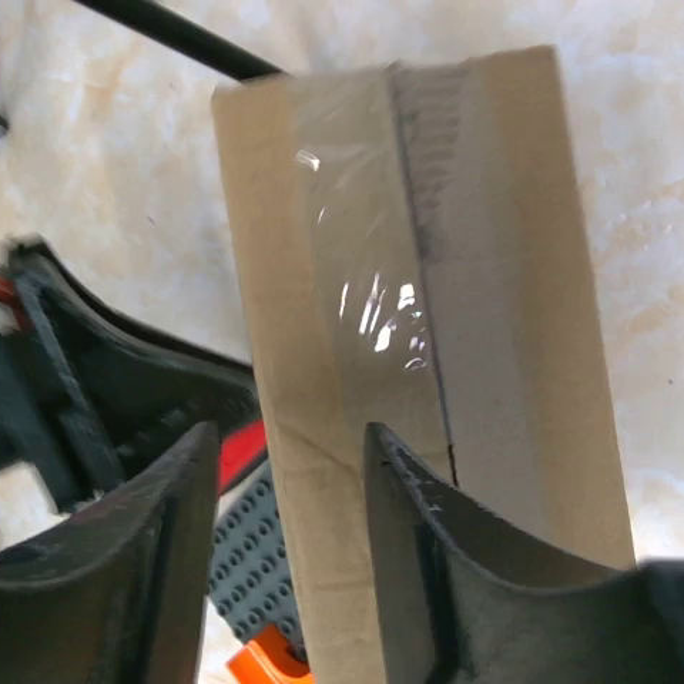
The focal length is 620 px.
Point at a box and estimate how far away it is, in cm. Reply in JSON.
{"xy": [403, 200], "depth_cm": 16.7}
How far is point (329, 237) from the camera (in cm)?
16.6
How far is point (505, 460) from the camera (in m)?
0.168
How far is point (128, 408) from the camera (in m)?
0.236
